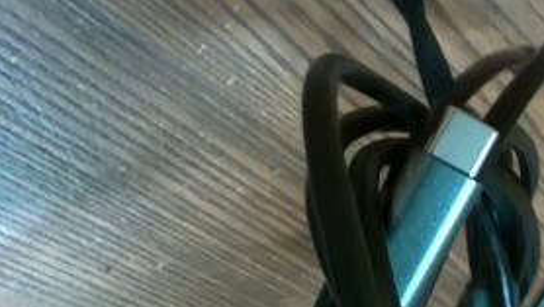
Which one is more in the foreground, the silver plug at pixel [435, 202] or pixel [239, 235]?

the silver plug at pixel [435, 202]

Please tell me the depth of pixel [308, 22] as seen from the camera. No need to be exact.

8 inches

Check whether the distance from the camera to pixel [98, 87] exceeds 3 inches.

yes

